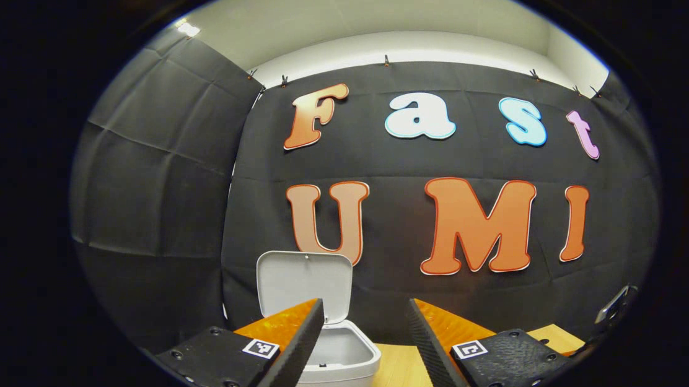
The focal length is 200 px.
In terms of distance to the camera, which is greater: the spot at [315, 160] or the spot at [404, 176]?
the spot at [315, 160]
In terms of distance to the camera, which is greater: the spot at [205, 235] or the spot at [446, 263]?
the spot at [205, 235]
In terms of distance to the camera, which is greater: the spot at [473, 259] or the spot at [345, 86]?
the spot at [345, 86]
